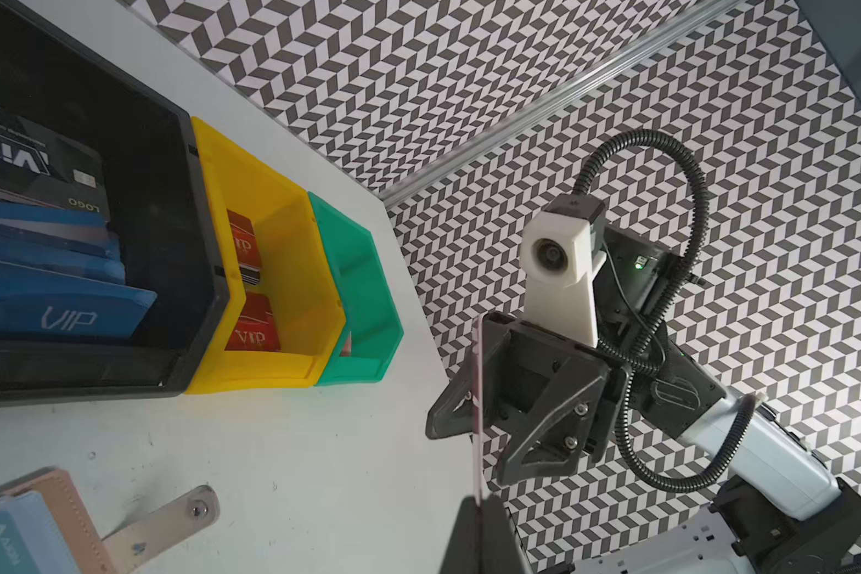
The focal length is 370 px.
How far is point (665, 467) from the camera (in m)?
0.722
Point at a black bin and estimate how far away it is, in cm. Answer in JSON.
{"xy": [46, 377], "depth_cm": 17.4}
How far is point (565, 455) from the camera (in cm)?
21.7
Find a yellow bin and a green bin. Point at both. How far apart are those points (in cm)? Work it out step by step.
Yellow bin: at (257, 369), depth: about 28.9 cm
Green bin: at (354, 369), depth: about 41.5 cm
Gap across the image: about 4.7 cm
Depth gap = 41.5 - 28.9 = 12.6 cm
Straight-line distance = sqrt(gap across the image^2 + depth gap^2) = sqrt(4.7^2 + 12.6^2) = 13.4 cm
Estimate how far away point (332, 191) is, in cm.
67.5
